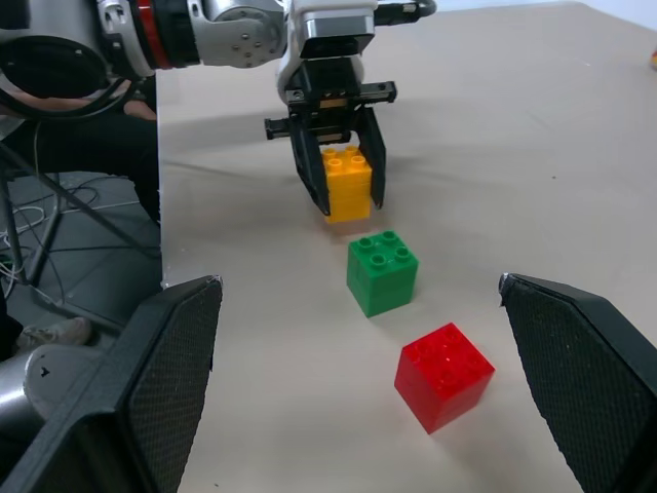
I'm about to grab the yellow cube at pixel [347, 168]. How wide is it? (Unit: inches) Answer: 1.2
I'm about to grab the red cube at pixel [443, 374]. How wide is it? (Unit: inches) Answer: 1.7
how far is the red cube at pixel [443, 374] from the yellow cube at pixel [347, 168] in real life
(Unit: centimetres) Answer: 14.8
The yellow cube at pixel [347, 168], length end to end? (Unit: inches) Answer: 2.0
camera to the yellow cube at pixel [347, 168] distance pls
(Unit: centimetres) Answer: 27.0
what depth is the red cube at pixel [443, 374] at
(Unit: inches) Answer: 6.8
